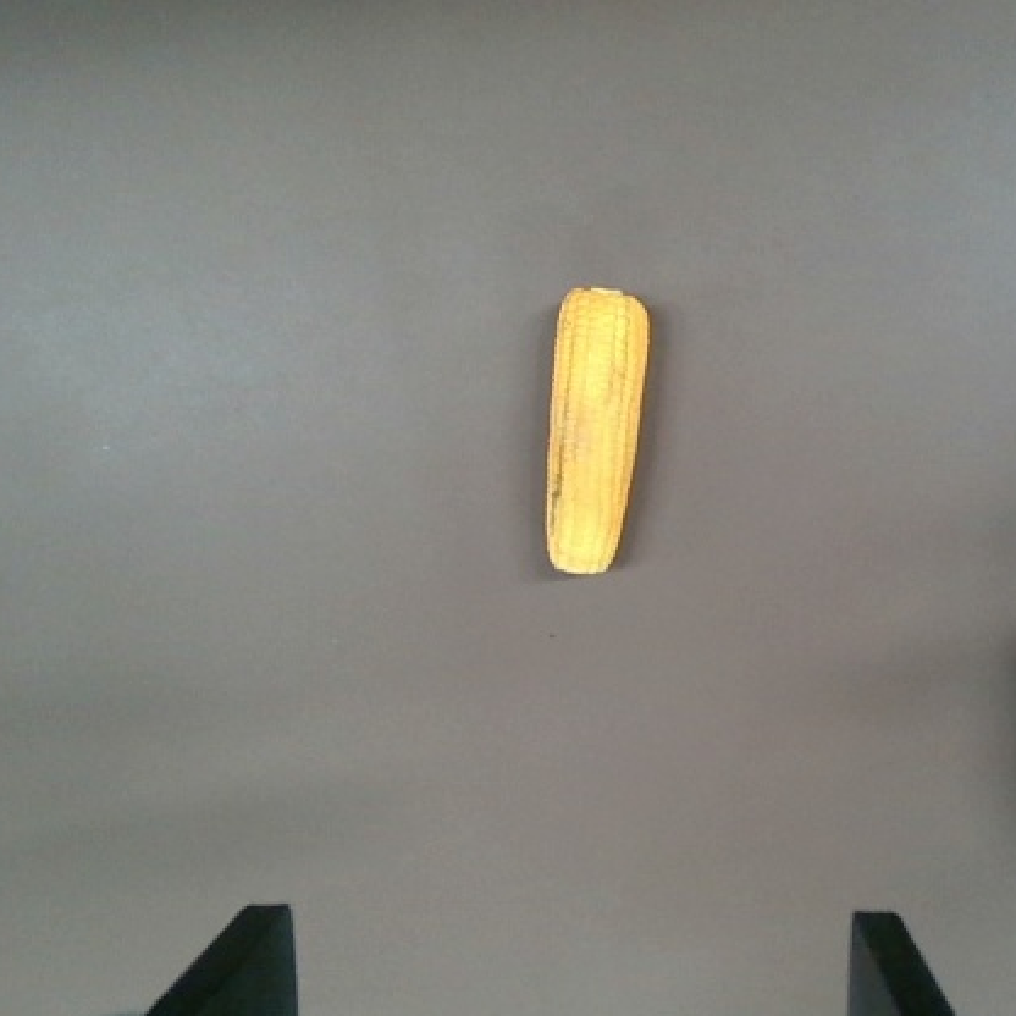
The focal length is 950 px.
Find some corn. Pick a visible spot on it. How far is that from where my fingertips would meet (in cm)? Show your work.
Where the fingertips would meet: at (581, 934), depth ≈ 16.4 cm
Corn: at (597, 431), depth ≈ 50.8 cm
Forward = object depth - fingertip depth = 50.8 - 16.4 = 34.4 cm
Right of the fingertips ≈ -1.4 cm
Down from the fingertips ≈ -14.5 cm
Distance = sqrt(forward^2 + right^2 + down^2) = sqrt(34.4^2 + (-1.4)^2 + (-14.5)^2) = 37.4 cm
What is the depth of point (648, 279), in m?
0.534
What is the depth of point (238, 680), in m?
0.583
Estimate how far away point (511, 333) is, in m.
0.540
